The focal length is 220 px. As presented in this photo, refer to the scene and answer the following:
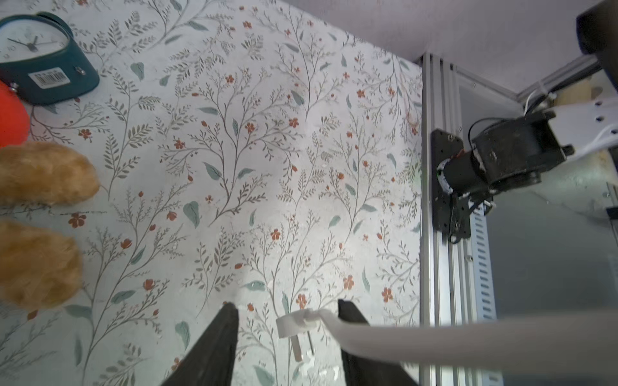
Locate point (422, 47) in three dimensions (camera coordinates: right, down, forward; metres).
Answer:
(0.305, -0.320, 0.515)

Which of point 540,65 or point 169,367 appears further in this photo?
point 540,65

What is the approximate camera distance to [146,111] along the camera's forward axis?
0.310 meters

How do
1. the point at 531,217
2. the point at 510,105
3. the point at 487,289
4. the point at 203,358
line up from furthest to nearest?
the point at 510,105 > the point at 531,217 > the point at 487,289 > the point at 203,358

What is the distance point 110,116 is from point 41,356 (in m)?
0.263

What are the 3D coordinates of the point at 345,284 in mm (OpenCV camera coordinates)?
(72, 124, 304)

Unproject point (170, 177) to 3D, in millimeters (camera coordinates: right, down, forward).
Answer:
(-166, -17, 291)

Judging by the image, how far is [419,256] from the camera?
1.159 feet

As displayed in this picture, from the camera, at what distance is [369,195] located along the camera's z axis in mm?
358

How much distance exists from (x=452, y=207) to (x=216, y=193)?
399 millimetres

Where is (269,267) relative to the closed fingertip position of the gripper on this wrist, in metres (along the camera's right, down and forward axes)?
(-0.032, 0.045, 0.191)

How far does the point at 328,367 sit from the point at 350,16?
0.626 m

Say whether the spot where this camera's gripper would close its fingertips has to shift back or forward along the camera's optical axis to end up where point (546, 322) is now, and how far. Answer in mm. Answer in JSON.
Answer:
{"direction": "back", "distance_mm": 52}

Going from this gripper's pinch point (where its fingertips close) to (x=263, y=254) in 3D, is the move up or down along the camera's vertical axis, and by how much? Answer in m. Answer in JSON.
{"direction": "down", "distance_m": 0.029}

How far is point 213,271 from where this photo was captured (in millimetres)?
270

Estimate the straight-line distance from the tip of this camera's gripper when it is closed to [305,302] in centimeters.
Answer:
20.8

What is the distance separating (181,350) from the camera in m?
0.239

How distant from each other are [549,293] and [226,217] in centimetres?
58.9

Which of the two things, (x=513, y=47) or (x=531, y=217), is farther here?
(x=513, y=47)

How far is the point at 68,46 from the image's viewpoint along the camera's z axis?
0.832 feet

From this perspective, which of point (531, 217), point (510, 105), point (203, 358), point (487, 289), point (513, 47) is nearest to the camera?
point (203, 358)

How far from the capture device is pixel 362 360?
68 mm

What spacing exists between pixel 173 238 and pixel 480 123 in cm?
66.1

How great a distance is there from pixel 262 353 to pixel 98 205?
10.09 inches

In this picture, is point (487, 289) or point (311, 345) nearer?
point (311, 345)

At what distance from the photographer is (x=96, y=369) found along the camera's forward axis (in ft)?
0.718

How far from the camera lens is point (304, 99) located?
0.383 m
